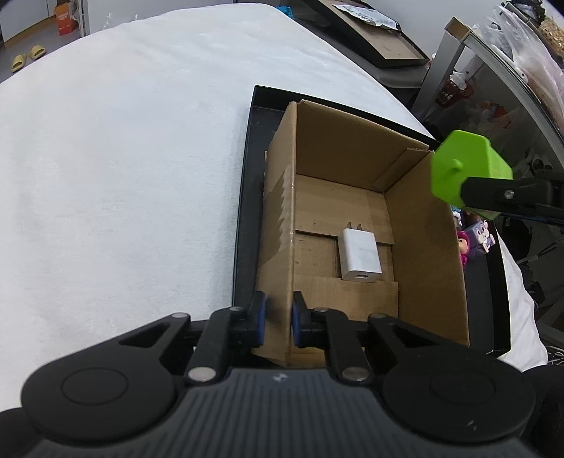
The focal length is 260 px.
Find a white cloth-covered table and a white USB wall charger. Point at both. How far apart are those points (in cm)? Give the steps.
White cloth-covered table: pixel (123, 158), depth ~ 24.1 cm
White USB wall charger: pixel (359, 260), depth ~ 22.9 cm
Gap in the image plane ~ 26.4 cm
Depth gap = 24.1 - 22.9 = 1.2 cm
Straight-line distance = sqrt(gap in the image plane**2 + depth gap**2) = sqrt(26.4**2 + 1.2**2) = 26.4 cm
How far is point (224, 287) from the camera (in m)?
0.219
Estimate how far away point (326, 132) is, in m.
0.217
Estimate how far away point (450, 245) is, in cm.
19.3
